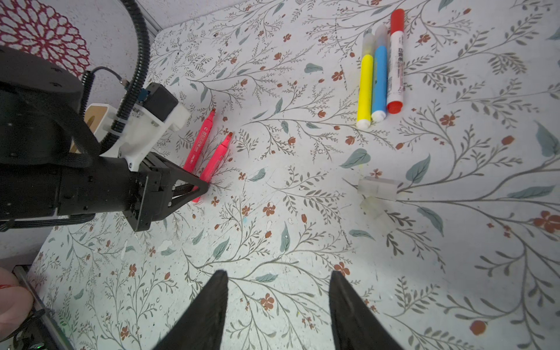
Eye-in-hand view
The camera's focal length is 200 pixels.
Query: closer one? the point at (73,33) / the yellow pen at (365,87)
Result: The yellow pen at (365,87) is closest.
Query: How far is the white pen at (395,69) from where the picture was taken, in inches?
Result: Depth: 9.0 in.
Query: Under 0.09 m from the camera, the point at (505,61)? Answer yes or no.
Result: no
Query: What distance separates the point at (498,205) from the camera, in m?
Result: Estimated at 0.167 m.
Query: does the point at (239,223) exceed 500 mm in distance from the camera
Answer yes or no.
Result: no
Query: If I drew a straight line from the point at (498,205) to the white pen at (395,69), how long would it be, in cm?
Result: ~16.0 cm
